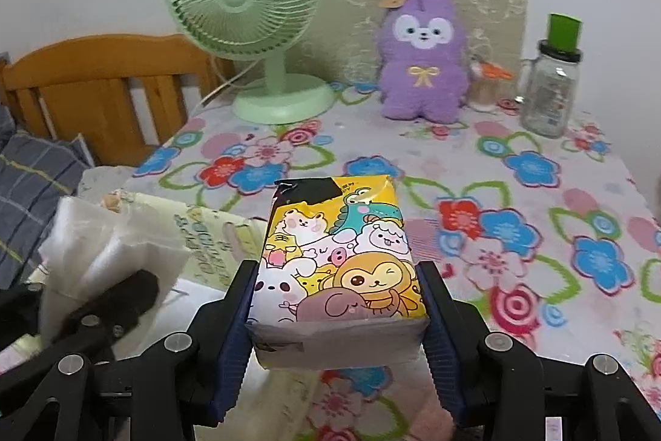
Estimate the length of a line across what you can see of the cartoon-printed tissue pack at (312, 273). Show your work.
Actual size ≈ 4.7 cm
Edges: (256, 276), (414, 269)
Size in the image = √((414 - 256)² + (276 - 269)²) = 158 px
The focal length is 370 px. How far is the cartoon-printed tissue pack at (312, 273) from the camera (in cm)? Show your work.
Depth = focal length × actual size / size in the image = 370 × 4.7 / 158 = 11.0 cm
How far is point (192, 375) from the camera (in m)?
0.07
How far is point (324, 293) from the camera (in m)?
0.10
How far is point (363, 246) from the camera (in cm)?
11.6
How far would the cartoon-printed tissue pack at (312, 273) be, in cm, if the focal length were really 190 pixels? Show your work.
Depth = focal length × actual size / size in the image = 190 × 4.7 / 158 = 5.7 cm
